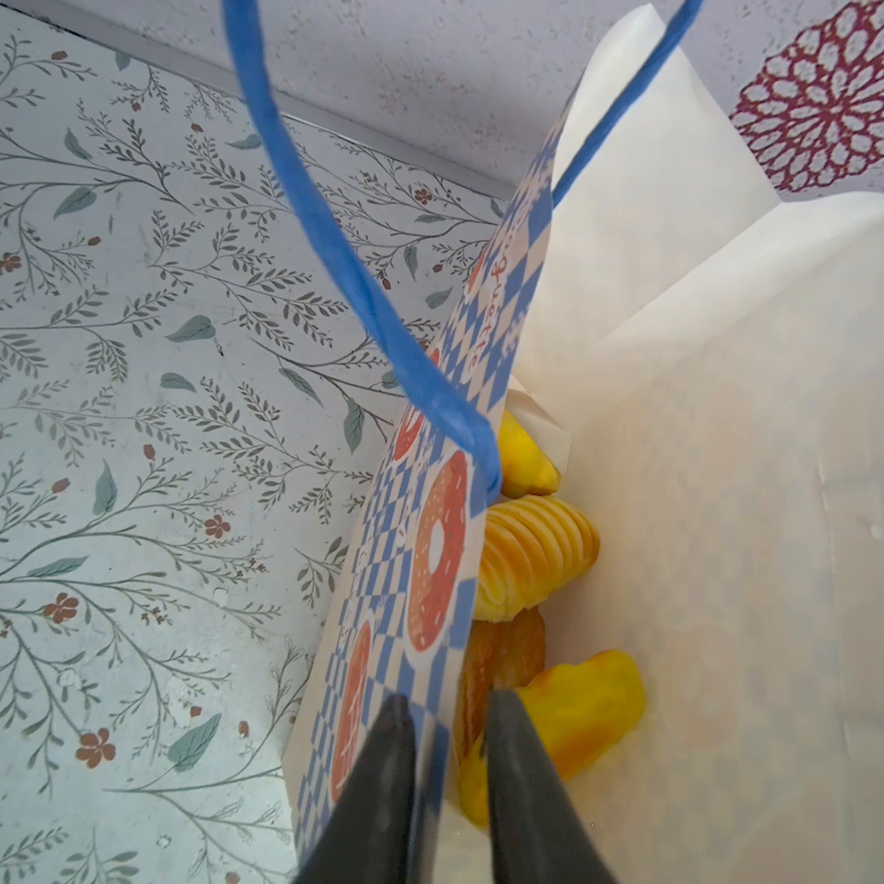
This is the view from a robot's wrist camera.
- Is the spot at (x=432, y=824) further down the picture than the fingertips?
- Yes.
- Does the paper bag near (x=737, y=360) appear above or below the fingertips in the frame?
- The paper bag near (x=737, y=360) appears above the fingertips in the frame.
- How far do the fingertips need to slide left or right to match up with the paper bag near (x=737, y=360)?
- Maybe 14.0 centimeters to the right.
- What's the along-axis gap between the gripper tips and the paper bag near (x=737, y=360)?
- The paper bag near (x=737, y=360): 16.9 centimeters.
